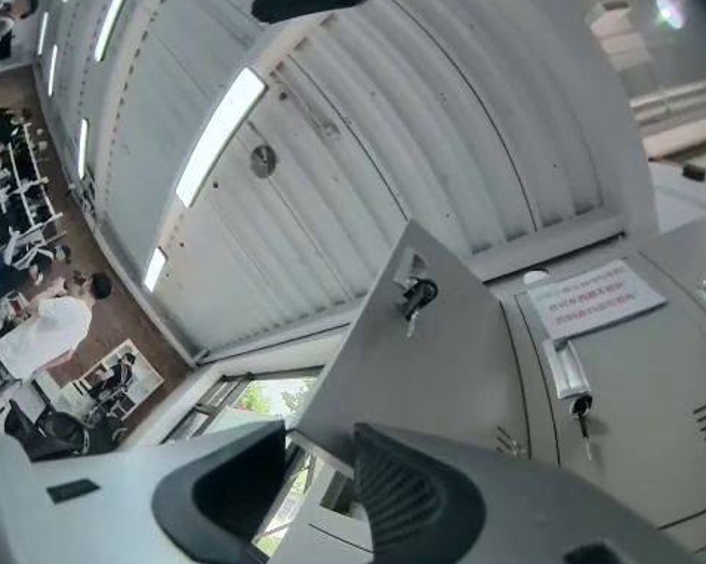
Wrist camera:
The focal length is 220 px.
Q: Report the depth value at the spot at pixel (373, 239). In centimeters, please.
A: 163.1cm.
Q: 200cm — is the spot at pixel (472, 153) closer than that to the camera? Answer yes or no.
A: Yes.
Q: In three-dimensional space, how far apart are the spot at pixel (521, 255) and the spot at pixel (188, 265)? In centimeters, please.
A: 345.9cm.
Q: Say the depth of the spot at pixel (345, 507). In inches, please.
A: 9.4in.
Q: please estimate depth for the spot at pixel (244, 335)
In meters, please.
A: 2.854m.
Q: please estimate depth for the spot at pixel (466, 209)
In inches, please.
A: 52.7in.
